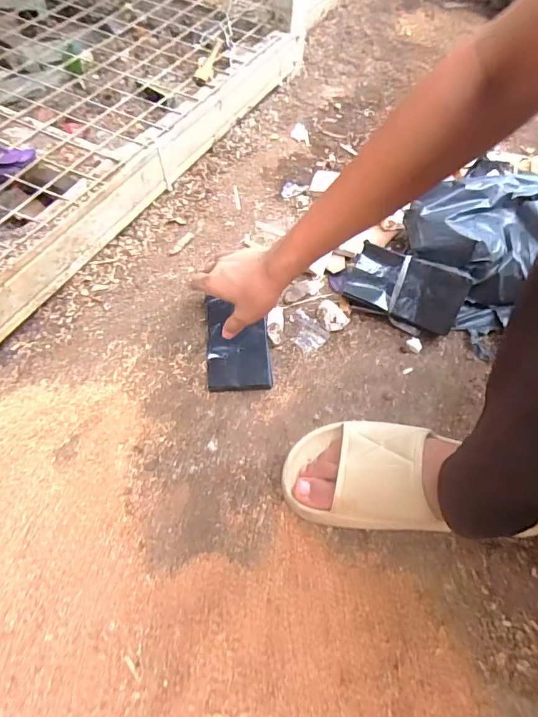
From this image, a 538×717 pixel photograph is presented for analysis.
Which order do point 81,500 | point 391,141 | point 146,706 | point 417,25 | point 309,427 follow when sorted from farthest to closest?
point 417,25 → point 309,427 → point 81,500 → point 146,706 → point 391,141

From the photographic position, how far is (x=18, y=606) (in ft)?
1.21

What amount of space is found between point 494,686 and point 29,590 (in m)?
0.41

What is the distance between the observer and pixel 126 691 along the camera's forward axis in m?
0.37

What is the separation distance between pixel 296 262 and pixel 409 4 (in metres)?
1.23

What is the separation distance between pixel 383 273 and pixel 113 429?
0.40m

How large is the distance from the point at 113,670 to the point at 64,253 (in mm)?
467

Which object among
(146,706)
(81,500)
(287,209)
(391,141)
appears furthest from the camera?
(287,209)

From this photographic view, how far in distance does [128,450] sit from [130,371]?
4.29 inches

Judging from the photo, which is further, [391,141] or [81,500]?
[81,500]

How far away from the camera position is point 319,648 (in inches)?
15.12

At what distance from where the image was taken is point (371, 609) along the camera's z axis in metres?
0.40

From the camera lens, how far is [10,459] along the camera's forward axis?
1.539ft

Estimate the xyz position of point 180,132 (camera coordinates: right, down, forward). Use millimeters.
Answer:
(-136, -348, 676)

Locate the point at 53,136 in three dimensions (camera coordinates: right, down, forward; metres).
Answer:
(-0.314, -0.324, 0.642)

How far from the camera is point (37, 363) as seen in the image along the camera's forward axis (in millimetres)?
552

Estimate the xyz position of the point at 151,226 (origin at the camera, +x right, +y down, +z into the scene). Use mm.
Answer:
(-184, -206, 687)

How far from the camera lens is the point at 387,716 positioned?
1.137ft

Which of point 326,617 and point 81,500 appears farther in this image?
point 81,500

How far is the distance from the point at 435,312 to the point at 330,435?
9.12 inches

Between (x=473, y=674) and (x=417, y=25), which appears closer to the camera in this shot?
(x=473, y=674)

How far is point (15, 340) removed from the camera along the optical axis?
0.56 m

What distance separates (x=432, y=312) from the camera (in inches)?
22.88
